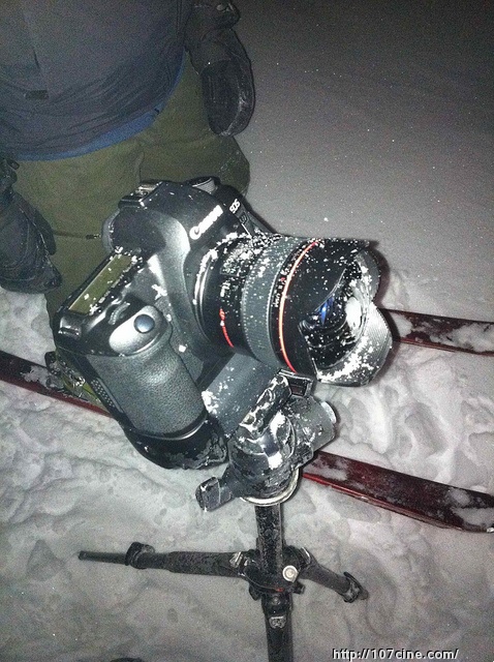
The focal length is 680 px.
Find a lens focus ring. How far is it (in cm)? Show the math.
Location: (264, 299)
Edges: (255, 357), (280, 237)
Apparent size = √((280 - 255)² + (357 - 237)²) = 123 px
True size ≈ 6.7 cm
Depth = focal length · true size / apparent size = 680 · 6.7 / 123 = 37.0 cm
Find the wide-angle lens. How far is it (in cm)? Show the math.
Location: (295, 305)
Edges: (199, 274), (388, 334)
Apparent size = √((388 - 199)² + (334 - 274)²) = 198 px
True size ≈ 10.7 cm
Depth = focal length · true size / apparent size = 680 · 10.7 / 198 = 36.7 cm
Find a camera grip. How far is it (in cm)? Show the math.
Location: (150, 390)
Edges: (88, 356), (203, 421)
Apparent size = √((203 - 88)² + (421 - 356)²) = 132 px
True size ≈ 7.4 cm
Depth = focal length · true size / apparent size = 680 · 7.4 / 132 = 38.1 cm
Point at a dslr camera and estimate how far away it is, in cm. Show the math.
Location: (215, 318)
Edges: (57, 339), (373, 296)
Apparent size = √((373 - 57)² + (339 - 296)²) = 319 px
True size ≈ 17.9 cm
Depth = focal length · true size / apparent size = 680 · 17.9 / 319 = 38.2 cm
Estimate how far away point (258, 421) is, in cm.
40.0
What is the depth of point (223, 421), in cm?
42.1
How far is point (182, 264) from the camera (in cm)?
38.5
